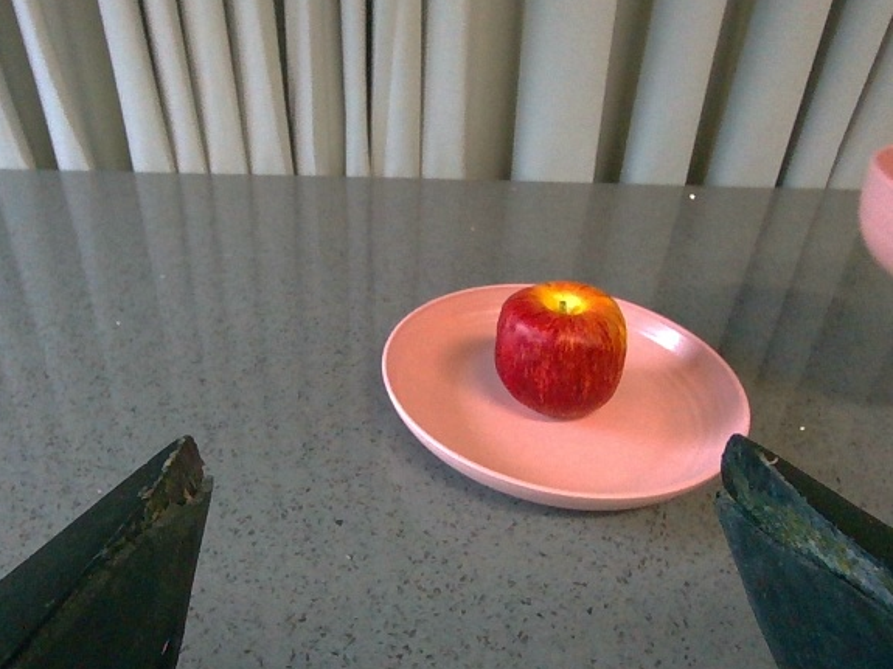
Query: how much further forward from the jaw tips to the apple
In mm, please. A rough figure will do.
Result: Only counting the approach direction, the apple is forward of the fingertip plane by 175 mm.
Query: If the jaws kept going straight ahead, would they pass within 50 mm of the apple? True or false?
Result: False
